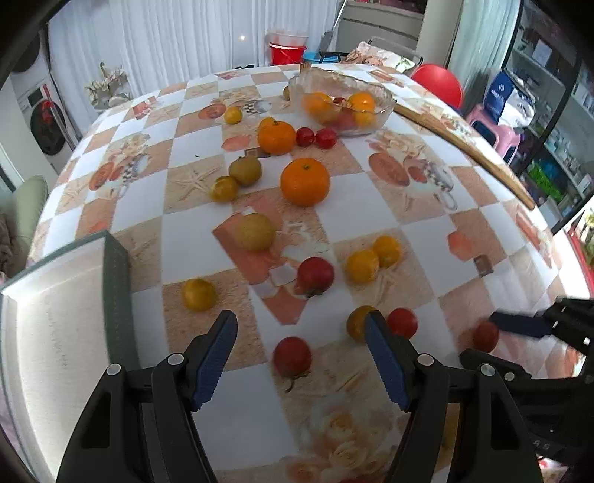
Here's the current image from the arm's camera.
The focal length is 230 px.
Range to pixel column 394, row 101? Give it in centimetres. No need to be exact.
20 centimetres
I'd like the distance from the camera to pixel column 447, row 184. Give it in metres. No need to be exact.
0.21 metres
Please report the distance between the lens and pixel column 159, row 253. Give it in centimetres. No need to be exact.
16 centimetres
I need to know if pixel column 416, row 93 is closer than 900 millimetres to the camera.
yes
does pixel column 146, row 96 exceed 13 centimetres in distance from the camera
yes
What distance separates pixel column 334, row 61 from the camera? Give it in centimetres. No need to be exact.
120 centimetres
